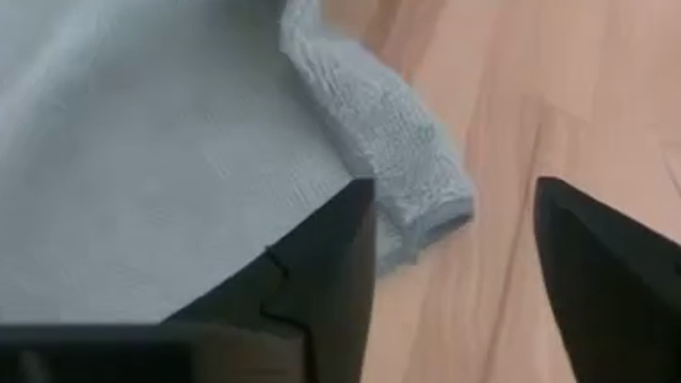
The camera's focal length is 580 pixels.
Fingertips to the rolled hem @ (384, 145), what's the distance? 2.9 in
